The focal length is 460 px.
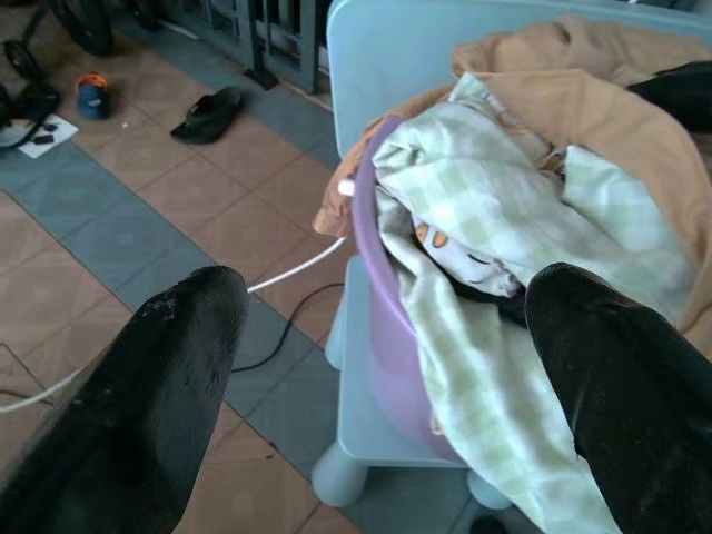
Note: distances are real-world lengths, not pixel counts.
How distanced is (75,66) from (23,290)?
689mm

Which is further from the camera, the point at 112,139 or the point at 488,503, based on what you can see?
the point at 112,139

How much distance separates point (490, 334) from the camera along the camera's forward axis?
0.252 m

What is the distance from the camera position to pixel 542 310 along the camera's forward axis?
95mm

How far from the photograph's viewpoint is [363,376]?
555 millimetres

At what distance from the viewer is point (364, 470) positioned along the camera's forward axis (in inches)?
26.55

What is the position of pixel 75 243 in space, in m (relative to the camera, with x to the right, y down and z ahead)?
(-0.610, -0.051, 0.944)

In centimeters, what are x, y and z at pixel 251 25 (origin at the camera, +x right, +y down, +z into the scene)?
(-28.4, -62.8, 115.0)

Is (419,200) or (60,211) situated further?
(60,211)

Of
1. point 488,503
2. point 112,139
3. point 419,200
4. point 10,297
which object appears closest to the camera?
point 419,200

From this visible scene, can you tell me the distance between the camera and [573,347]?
0.081 metres

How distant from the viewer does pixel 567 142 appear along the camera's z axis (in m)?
0.284

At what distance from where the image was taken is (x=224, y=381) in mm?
93

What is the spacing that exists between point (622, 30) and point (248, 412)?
76.7cm

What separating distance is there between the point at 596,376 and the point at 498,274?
0.174 metres

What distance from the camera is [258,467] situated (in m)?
0.771

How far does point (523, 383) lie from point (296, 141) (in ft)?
3.326
